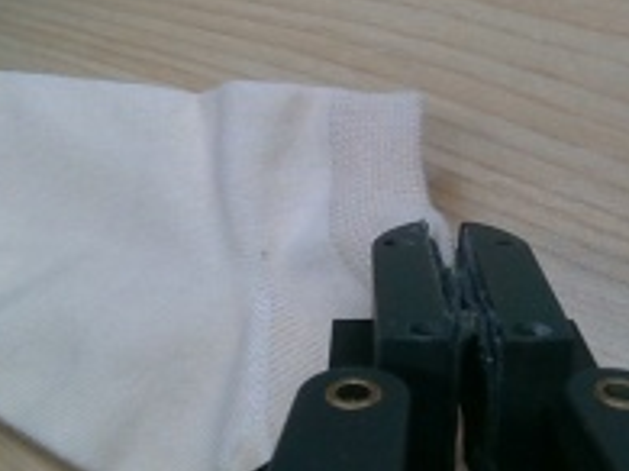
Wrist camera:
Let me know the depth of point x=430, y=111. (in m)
0.156 m.
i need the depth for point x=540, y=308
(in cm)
8.0 cm.
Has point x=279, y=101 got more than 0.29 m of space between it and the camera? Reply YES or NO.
NO.
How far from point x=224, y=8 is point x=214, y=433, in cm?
13.4 cm.
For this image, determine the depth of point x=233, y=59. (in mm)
191 mm.
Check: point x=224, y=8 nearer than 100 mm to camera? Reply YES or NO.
NO.
